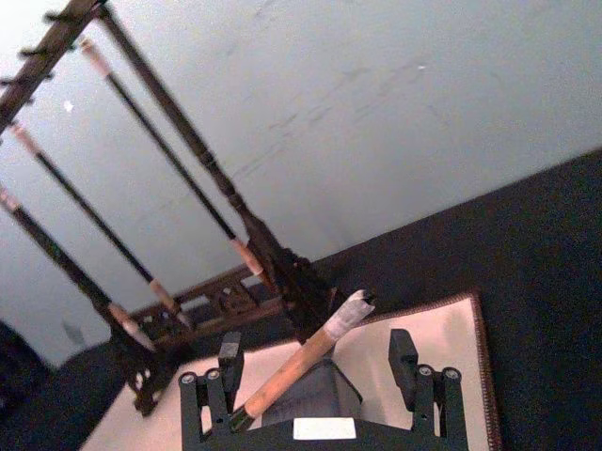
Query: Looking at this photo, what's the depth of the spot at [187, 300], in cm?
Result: 38.1 centimeters
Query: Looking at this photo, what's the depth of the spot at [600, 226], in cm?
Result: 27.6 centimeters
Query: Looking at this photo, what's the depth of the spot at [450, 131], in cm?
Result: 38.6 centimeters
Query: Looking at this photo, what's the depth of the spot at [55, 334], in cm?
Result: 86.5 centimeters
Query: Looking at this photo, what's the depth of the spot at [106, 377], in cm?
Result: 61.9 centimeters
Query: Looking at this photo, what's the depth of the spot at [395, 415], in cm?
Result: 24.5 centimeters
